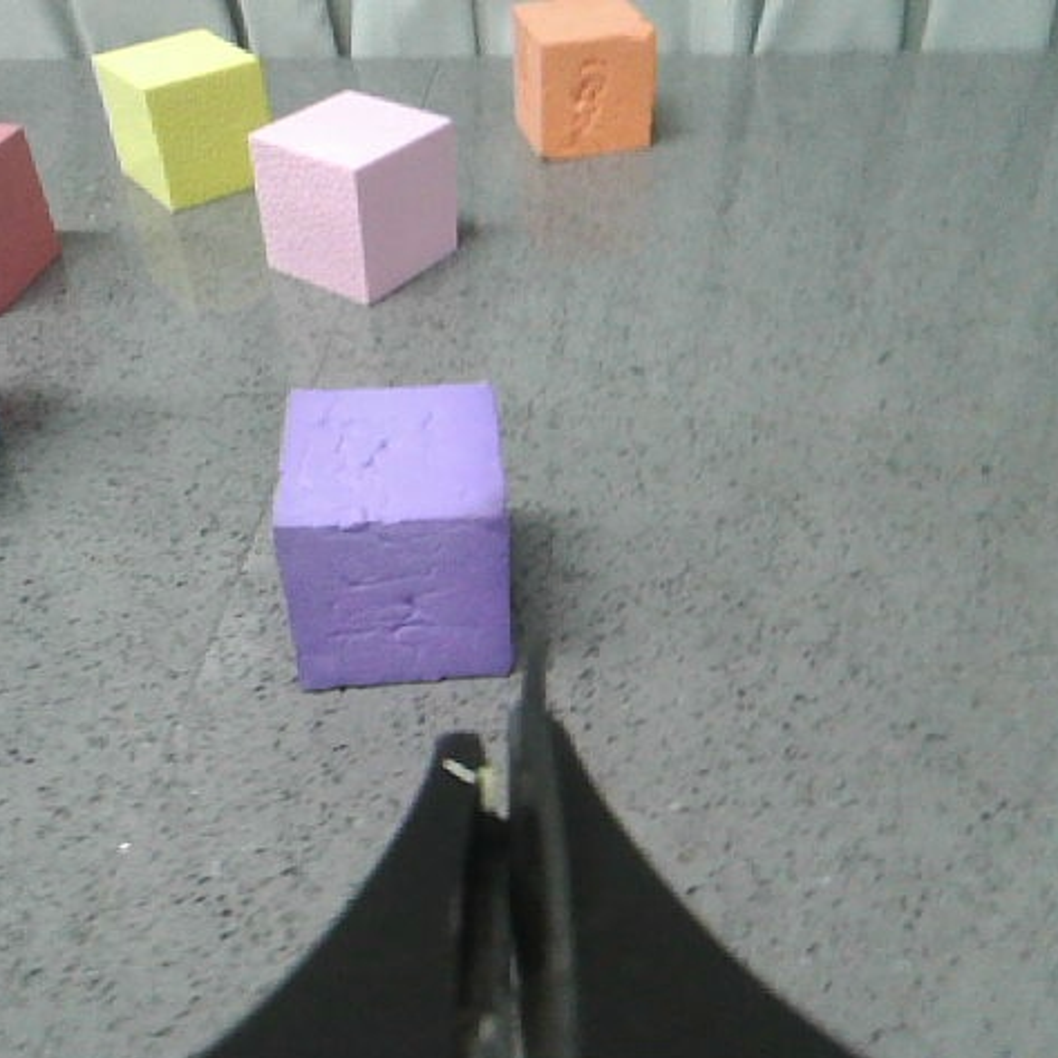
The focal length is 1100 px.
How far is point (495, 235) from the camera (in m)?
0.513
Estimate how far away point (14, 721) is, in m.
0.300
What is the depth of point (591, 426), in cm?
39.5
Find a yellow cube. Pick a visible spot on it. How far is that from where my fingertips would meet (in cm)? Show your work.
Where the fingertips would meet: at (512, 813), depth ≈ 11.7 cm
Yellow cube: at (180, 112), depth ≈ 52.0 cm
Ahead = object depth - fingertip depth = 52.0 - 11.7 = 40.3 cm
Right of the fingertips ≈ -14.6 cm
Down from the fingertips ≈ -21.8 cm
Straight-line distance = sqrt(ahead^2 + right^2 + down^2) = sqrt(40.3^2 + (-14.6)^2 + (-21.8)^2) = 48.1 cm
